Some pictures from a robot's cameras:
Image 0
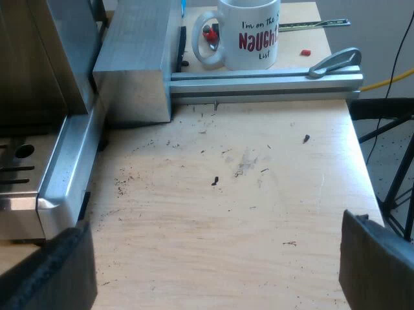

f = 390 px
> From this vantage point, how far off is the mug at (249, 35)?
50.2 centimeters
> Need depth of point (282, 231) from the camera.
37.3 centimeters
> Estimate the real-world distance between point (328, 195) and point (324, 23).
34.3 centimeters
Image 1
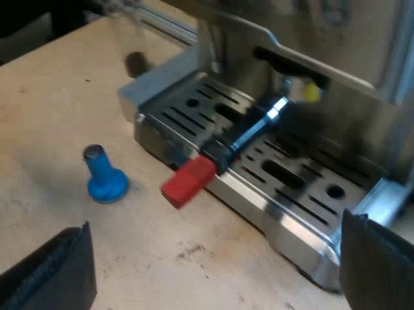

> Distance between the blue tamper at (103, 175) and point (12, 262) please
13.7 centimeters
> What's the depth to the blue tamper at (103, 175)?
47.4 centimeters
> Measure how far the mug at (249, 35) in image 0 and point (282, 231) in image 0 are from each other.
26.0 centimeters
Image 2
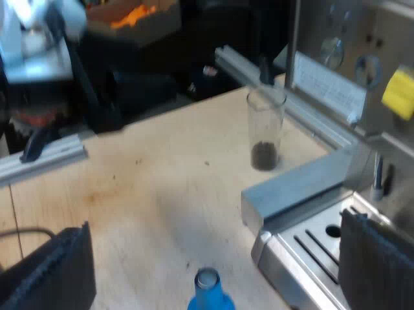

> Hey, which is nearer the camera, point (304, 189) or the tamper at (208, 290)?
the tamper at (208, 290)
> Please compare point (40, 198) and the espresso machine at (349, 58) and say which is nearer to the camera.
the espresso machine at (349, 58)
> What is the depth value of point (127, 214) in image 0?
39.7 centimeters
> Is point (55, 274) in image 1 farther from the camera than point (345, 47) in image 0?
no
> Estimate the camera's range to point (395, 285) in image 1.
8.0 centimeters
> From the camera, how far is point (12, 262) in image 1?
44.6 centimeters
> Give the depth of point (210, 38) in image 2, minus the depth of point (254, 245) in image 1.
73.2 centimeters
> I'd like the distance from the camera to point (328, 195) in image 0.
39.8 centimeters
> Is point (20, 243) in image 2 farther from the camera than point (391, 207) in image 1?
yes
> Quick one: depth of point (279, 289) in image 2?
41.8 centimeters
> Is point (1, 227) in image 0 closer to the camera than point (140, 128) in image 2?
yes
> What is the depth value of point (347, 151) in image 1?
43.8 centimeters
